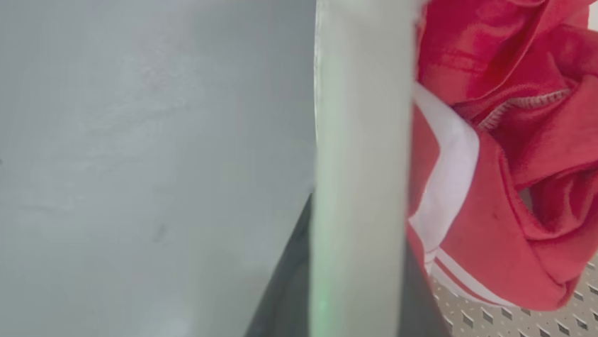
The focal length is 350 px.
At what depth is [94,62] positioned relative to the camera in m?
0.242

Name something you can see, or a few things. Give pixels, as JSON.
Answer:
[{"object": "garment", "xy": [543, 134]}]

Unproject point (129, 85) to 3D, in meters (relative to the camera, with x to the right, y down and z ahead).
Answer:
(-0.111, -0.055, 0.249)

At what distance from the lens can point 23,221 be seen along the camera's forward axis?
0.938 ft

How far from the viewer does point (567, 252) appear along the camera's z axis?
12.8 cm

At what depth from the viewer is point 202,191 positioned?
28.9 cm

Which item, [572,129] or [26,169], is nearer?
[572,129]

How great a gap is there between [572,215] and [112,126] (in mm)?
280

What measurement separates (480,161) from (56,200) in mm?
291

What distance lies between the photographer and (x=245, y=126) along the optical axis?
263 mm

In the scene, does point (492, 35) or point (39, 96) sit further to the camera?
point (39, 96)

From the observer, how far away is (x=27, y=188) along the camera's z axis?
27.6 centimetres

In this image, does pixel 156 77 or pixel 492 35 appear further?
pixel 156 77

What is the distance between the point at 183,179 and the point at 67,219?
8.9 centimetres

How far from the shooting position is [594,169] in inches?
5.19

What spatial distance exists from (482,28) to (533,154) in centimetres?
5.7

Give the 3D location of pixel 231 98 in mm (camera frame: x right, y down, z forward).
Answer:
(-47, -49, 255)

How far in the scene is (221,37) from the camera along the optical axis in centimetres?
23.6
